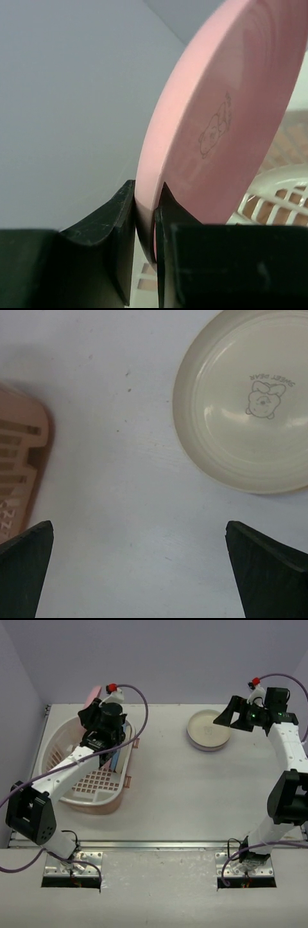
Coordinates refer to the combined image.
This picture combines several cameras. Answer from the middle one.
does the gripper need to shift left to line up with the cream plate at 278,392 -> no
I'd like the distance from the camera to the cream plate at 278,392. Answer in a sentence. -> The camera depth at the cream plate at 278,392 is 0.278 metres.
